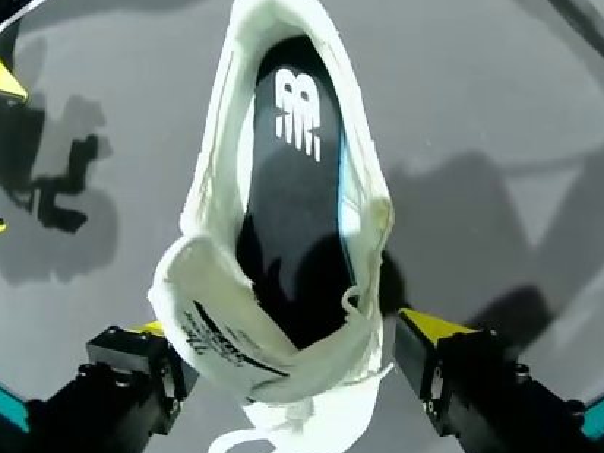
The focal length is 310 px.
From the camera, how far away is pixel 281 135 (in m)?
0.183

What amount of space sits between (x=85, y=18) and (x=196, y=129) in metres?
0.257

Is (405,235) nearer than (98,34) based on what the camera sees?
Yes

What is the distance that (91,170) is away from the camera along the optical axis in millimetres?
238

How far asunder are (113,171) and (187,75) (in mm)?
108

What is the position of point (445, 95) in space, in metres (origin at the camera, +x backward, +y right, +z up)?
(-0.218, 0.117, 0.106)

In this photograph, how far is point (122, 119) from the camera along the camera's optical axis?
237mm

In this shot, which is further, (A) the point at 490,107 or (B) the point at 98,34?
(B) the point at 98,34

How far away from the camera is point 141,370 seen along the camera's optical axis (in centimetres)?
6.4

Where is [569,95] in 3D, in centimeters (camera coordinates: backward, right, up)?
(-20.7, 27.6, 12.9)

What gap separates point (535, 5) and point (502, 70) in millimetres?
143

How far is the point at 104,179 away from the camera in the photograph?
237 millimetres

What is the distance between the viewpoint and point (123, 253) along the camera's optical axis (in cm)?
23.4

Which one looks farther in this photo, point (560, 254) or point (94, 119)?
point (94, 119)

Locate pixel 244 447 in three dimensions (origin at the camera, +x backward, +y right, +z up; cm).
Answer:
(-22.5, -5.3, -20.2)

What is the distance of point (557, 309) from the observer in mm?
208

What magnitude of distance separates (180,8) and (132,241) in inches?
9.09

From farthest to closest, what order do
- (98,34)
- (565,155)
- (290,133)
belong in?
(98,34) > (565,155) > (290,133)

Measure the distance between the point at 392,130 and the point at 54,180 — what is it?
0.327m

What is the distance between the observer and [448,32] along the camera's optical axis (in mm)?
218

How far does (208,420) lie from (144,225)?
0.178 m

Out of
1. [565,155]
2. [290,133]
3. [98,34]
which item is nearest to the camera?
[290,133]

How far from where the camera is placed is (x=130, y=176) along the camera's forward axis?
23.5 centimetres
